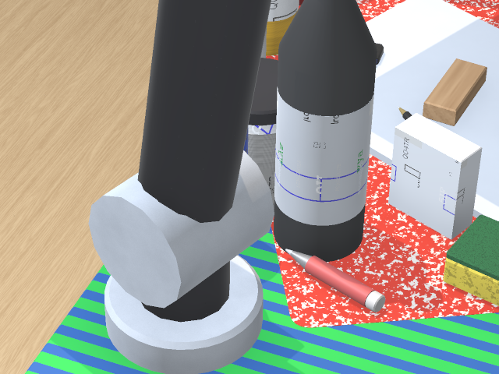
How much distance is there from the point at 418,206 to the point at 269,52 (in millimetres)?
281

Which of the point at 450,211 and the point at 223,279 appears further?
the point at 450,211

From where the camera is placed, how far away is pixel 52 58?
304.9 cm

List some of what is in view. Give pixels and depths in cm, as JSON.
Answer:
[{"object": "box", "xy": [434, 175], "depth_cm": 122.4}, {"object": "marker", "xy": [340, 280], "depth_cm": 118.6}]

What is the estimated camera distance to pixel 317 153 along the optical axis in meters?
1.152

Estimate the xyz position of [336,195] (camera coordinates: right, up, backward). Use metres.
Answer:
(0.070, -0.007, -1.180)

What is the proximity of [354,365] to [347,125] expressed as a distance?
0.604 ft

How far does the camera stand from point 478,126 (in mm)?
1360

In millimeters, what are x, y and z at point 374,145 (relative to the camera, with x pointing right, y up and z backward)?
(113, 38, -1337)

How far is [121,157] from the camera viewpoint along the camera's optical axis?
2792 millimetres

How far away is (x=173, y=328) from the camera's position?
3.648 feet

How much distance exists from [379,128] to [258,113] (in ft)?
0.619

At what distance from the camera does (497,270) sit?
46.02 inches

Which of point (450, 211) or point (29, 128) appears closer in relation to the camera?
point (450, 211)

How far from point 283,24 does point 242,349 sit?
0.425 meters

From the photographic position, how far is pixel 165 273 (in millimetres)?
1055

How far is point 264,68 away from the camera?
1.253 metres

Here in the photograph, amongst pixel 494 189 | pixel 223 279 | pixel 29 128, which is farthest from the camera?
pixel 29 128
